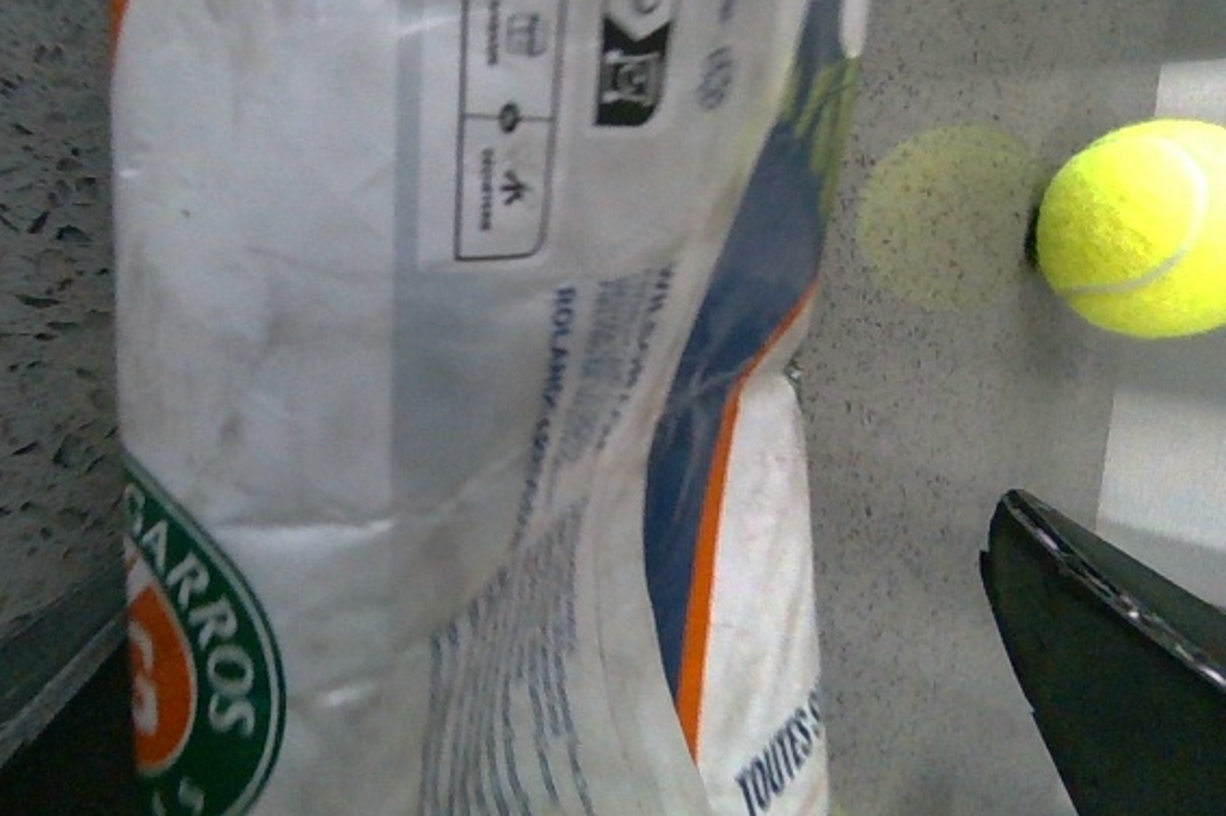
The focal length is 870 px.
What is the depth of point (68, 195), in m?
0.09
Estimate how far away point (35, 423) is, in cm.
9.4
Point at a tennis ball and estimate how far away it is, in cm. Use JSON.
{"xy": [1131, 215], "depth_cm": 24.8}
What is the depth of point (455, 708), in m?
0.07
